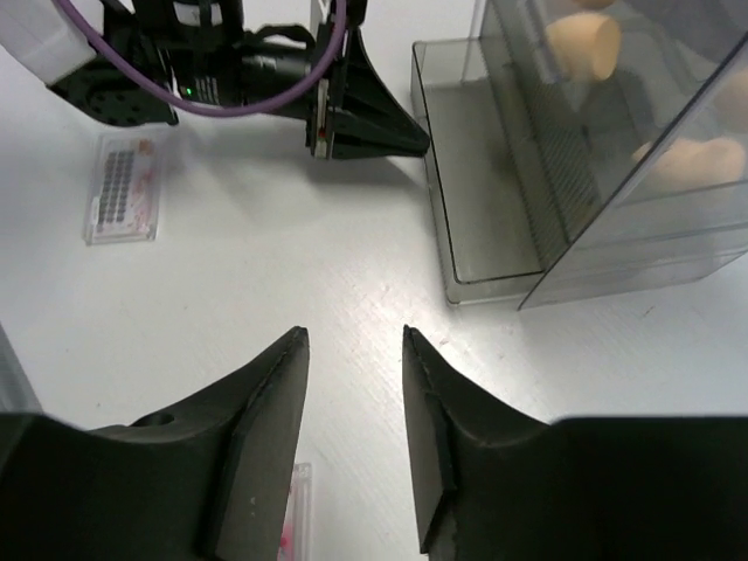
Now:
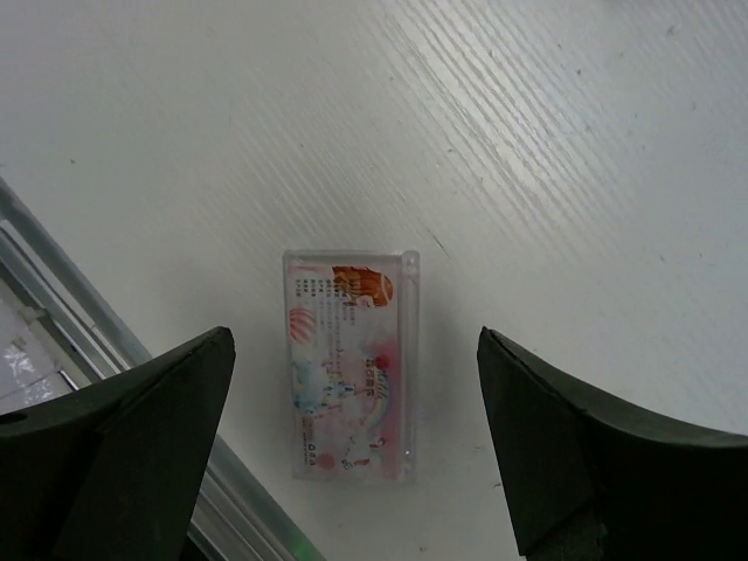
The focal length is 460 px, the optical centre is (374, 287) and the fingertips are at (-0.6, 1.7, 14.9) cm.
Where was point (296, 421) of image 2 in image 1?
out of view
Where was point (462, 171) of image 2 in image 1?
[339, 413]
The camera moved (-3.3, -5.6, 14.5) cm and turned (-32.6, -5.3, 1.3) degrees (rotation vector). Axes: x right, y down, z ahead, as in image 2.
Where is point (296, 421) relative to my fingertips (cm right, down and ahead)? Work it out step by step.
In image 1: out of view, so can't triangulate
Estimated depth ≈ 22.8 cm
Right of the camera = (x − centre x) × depth ÷ focal length = (296 − 374) × 22.8 ÷ 460 = -3.9 cm
Down from the camera = (y − centre y) × depth ÷ focal length = (421 − 287) × 22.8 ÷ 460 = 6.6 cm
Offset = (right, down, depth) − fingertips = (-3.9, 6.6, 22.8) − (-0.6, 1.7, 14.9) = (-3.3, 4.9, 7.9) cm
Between the fingers? no
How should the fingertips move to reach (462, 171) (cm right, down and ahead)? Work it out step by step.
In image 1: (339, 413)
Lens distortion: small
Without the rotation = (339, 413) rotated by (32.6, 5.3, -1.3) degrees = (382, 144)
Shift in x = 382 − 462 = -80 px
Pixels from centre = 382 − 374 = 8 px
Depth = (focal length × move right − pixels from centre × move ahead) ÷ shift = (460 × (-3.3) − 8 × 14.5) ÷ (-80) = (-1518 − 116) ÷ (-80) = -1634 ÷ (-80) = 20.4 cm
Right of the camera = (x − centre x) × depth ÷ focal length = (462 − 374) × 20.4 ÷ 460 = 3.9 cm
Down from the camera = (y − centre y) × depth ÷ focal length = (171 − 287) × 20.4 ÷ 460 = -5.1 cm
Offset = (right, down, depth) − fingertips = (3.9, -5.1, 20.4) − (-0.6, 1.7, 14.9) = (4.5, -6.8, 5.5) cm
Between the fingers? no
